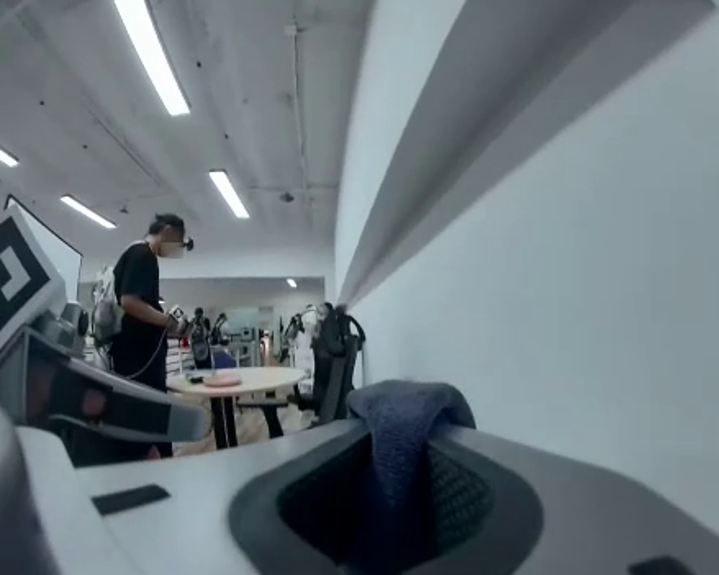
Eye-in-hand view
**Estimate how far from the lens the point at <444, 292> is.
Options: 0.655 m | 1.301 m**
0.655 m

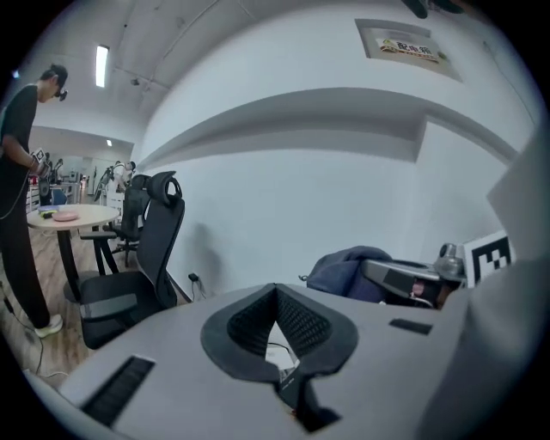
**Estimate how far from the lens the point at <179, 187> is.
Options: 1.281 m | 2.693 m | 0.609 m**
0.609 m

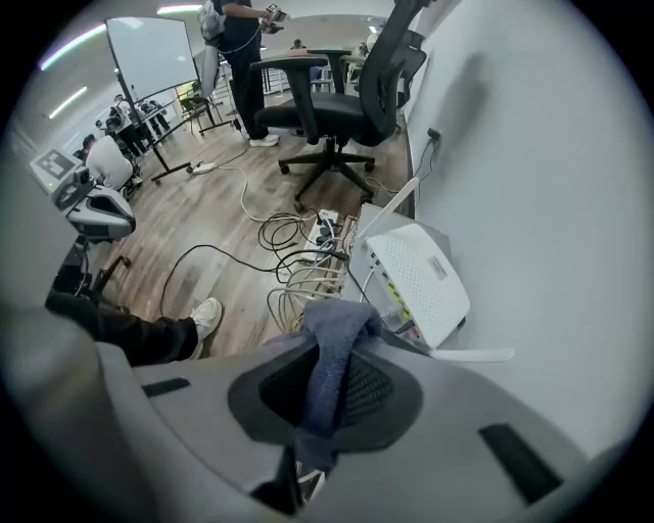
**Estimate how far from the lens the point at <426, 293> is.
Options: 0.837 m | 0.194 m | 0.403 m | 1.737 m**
0.194 m

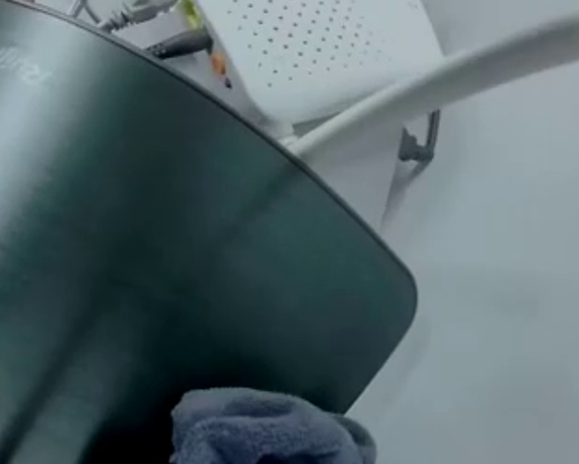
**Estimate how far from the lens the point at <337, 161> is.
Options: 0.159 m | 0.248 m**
0.159 m

